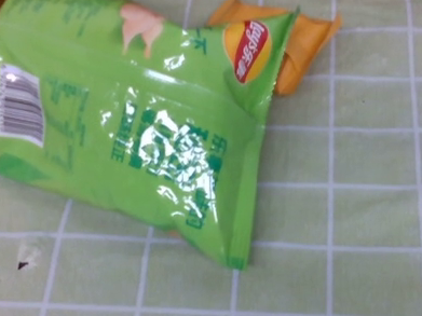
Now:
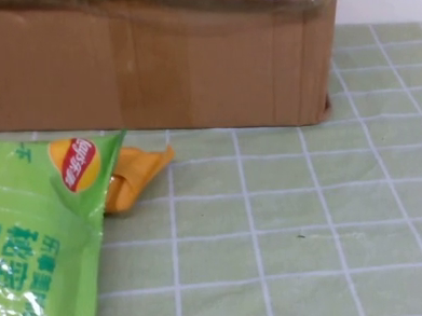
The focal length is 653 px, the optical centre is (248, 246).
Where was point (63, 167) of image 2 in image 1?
[235, 58]
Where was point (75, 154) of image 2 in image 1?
[248, 42]
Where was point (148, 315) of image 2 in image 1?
[300, 213]
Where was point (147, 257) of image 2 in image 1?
[303, 146]
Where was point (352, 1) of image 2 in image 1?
out of view
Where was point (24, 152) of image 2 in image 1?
[199, 42]
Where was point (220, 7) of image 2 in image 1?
out of view
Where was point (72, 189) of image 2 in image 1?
[242, 80]
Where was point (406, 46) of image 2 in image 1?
out of view
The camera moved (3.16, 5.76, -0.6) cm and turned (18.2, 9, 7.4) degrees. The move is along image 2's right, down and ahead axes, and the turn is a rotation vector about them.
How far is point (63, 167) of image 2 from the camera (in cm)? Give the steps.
Same point in image 1: (235, 58)
Lens distortion: small
Without the rotation = (235, 58) rotated by (-18.2, -9, -7.4) degrees = (123, 279)
Shift in y = 279 − 167 = 112 px
Pixels from centre = 279 − 246 = 33 px
Depth = (focal length × move down − pixels from centre × move ahead) ÷ shift = (653 × 5.76 − 33 × (-0.6)) ÷ 112 = (3761.28 − (-19.8)) ÷ 112 = 3781.08 ÷ 112 = 33.8 cm
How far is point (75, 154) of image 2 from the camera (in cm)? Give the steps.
Same point in image 1: (248, 42)
Lens distortion: small
Without the rotation = (248, 42) rotated by (-18.2, -9, -7.4) degrees = (134, 262)
Shift in y = 262 − 154 = 108 px
Pixels from centre = 262 − 246 = 16 px
Depth = (focal length × move down − pixels from centre × move ahead) ÷ shift = (653 × 5.76 − 16 × (-0.6)) ÷ 108 = (3761.28 − (-9.6)) ÷ 108 = 3770.88 ÷ 108 = 34.9 cm
